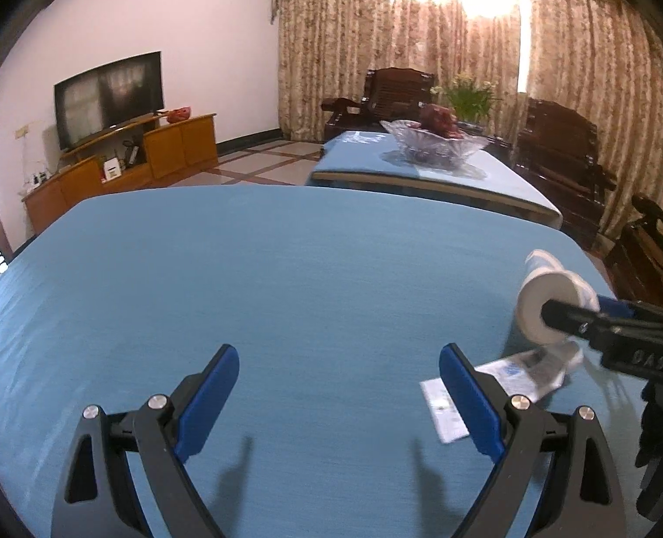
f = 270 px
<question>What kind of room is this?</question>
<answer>It looks like a living room with dark wooden chairs and patterned curtains.</answer>
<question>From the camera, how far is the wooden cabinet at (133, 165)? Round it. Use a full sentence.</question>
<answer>The wooden cabinet at (133, 165) has a depth from the camera of 192 cm.</answer>
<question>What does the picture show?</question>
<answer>A robot's grippers work at a cloth-covered table in a living room, with a white roll and a flat printed wrapper or sheet at the right.</answer>
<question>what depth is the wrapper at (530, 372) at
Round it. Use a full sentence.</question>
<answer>From where the picture was taken, the wrapper at (530, 372) is about 15 cm away.</answer>
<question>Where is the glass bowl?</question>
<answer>The glass bowl is on the farther table, in front of the green plant.</answer>
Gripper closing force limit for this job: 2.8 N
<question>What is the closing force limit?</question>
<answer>The gripper closing force limit is 2.8 N.</answer>
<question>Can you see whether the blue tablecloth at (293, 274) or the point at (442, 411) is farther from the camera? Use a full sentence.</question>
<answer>Depth comparison of the blue tablecloth at (293, 274) and the point at (442, 411): the farther is the blue tablecloth.</answer>
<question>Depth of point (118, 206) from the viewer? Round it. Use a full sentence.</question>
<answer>The depth of point (118, 206) is 45 cm.</answer>
